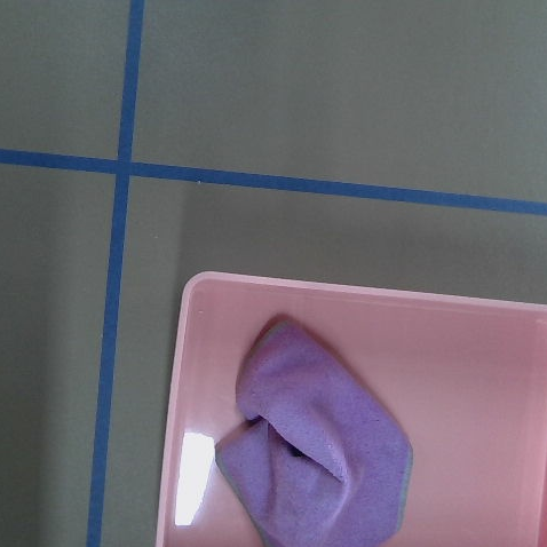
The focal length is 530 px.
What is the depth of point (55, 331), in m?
0.385
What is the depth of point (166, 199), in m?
0.393
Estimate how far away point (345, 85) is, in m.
0.406
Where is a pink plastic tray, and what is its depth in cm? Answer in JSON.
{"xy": [201, 389], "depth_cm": 39.6}
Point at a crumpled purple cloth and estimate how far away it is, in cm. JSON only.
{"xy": [317, 446], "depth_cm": 33.8}
